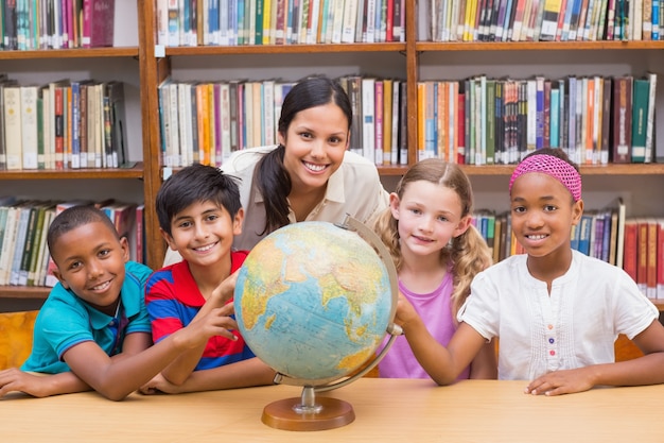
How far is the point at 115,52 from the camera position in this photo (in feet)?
13.4

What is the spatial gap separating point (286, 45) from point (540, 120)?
3.66 feet

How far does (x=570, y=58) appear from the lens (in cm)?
427

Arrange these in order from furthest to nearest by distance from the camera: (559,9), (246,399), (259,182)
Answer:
(559,9) → (259,182) → (246,399)

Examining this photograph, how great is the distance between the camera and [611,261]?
162 inches

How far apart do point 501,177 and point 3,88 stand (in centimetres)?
226

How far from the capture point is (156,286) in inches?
96.0

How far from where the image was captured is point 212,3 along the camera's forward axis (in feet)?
13.4

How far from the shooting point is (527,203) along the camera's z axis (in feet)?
7.94

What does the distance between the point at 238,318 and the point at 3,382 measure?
0.67 metres

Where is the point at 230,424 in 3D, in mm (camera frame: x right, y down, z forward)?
(-215, 430, 2035)

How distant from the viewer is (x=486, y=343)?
99.3 inches

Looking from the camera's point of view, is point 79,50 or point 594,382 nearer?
point 594,382

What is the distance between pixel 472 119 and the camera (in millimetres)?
4066

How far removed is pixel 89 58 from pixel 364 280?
2988 mm

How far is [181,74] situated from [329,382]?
269cm

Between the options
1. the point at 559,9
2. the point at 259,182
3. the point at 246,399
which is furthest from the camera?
the point at 559,9

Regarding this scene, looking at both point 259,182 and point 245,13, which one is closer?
point 259,182

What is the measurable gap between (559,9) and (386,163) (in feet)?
3.12

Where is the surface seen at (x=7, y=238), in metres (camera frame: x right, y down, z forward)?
(-1.46, 0.08, 4.30)

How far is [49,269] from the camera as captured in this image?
168 inches

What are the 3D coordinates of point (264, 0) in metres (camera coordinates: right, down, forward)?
(-0.29, -0.93, 4.06)
